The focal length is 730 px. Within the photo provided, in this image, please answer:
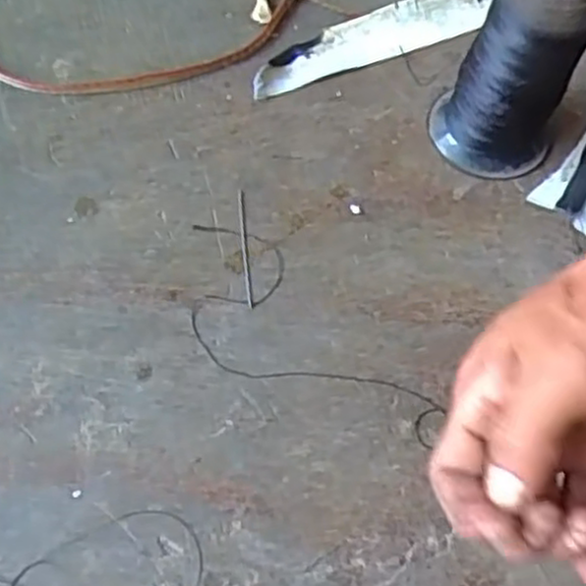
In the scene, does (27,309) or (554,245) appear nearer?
(27,309)

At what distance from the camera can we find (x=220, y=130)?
49.4 cm

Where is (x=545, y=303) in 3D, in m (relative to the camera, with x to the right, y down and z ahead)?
(0.099, 0.003, 0.303)

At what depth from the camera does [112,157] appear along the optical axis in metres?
0.48

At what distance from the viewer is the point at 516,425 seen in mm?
293

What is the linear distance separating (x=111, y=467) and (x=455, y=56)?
37.3 cm

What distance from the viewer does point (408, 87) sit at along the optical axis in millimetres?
519

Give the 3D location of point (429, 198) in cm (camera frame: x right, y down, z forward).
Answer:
(8.7, -6.2, 48.2)

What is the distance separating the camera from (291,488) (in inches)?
15.74

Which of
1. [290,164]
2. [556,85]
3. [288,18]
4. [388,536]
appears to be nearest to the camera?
[388,536]

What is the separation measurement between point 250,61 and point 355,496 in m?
0.30

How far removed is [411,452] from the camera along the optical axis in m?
0.41

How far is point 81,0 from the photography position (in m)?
0.53

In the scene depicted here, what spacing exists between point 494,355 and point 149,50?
0.34 meters

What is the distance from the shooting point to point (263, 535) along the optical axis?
0.39 m

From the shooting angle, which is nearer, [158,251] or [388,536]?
[388,536]

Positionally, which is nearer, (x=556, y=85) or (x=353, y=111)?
(x=556, y=85)

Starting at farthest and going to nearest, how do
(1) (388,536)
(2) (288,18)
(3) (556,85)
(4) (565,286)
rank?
(2) (288,18) → (3) (556,85) → (1) (388,536) → (4) (565,286)

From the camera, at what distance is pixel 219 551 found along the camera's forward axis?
1.260ft

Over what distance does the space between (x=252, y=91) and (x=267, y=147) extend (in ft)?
0.15

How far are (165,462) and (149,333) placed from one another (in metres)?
0.07

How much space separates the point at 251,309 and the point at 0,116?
0.22 meters

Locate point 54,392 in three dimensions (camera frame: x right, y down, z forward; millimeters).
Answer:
(-135, 56, 407)
